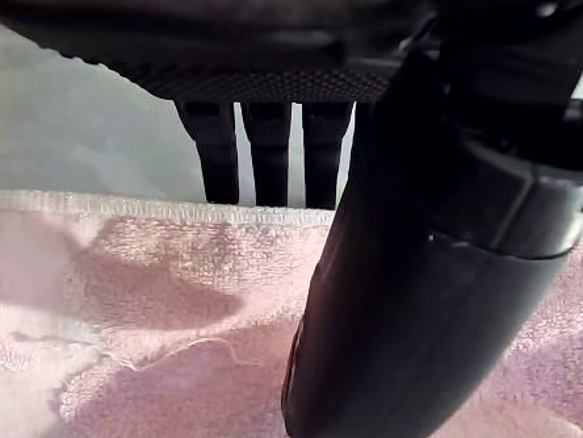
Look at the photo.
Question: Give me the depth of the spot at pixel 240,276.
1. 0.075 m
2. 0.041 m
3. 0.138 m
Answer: 3

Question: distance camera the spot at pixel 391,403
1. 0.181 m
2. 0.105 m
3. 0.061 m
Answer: 3

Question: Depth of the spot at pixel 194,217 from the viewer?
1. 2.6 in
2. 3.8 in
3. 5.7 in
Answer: 3

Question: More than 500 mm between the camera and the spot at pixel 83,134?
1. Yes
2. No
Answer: 2

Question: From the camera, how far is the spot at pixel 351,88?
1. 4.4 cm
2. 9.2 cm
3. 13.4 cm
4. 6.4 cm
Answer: 4

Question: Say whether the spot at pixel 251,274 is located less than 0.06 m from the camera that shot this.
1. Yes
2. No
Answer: 2

